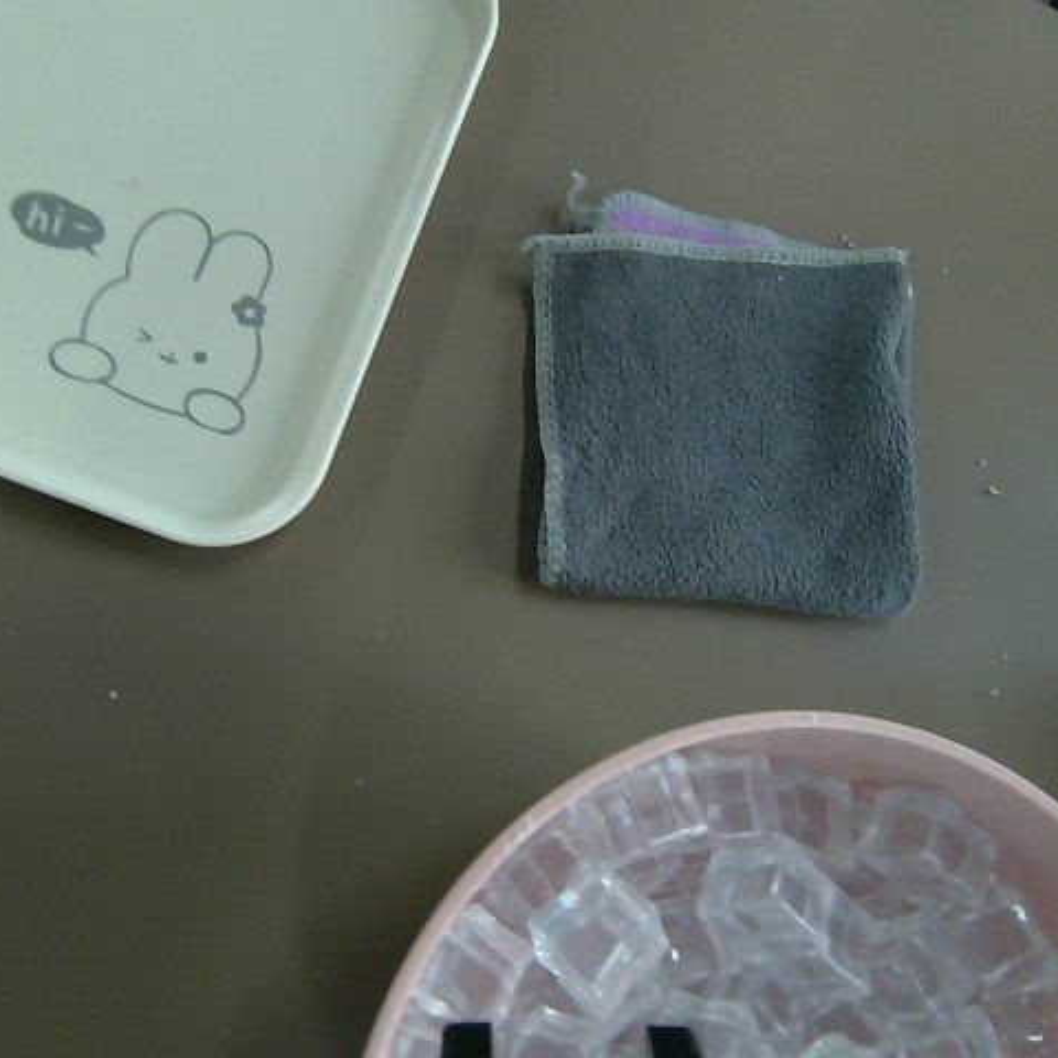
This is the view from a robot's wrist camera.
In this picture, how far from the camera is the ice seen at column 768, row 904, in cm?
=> Around 25.2 centimeters.
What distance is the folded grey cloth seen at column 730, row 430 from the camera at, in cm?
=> It's about 32.7 centimeters away.
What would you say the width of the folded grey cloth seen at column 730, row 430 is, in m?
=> Probably around 0.122 meters.
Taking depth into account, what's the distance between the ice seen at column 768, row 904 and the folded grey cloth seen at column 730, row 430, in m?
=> Roughly 0.145 meters in a straight line.
